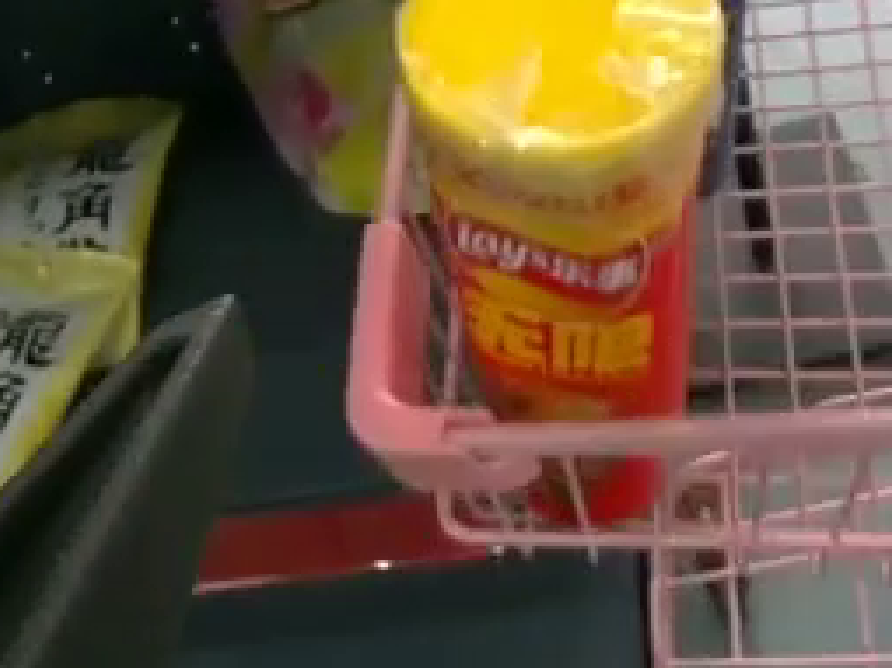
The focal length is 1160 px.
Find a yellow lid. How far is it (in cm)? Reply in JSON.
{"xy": [564, 12], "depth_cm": 24.0}
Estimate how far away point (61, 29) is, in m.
0.668
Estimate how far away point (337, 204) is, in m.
0.629
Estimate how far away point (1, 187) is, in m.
0.687
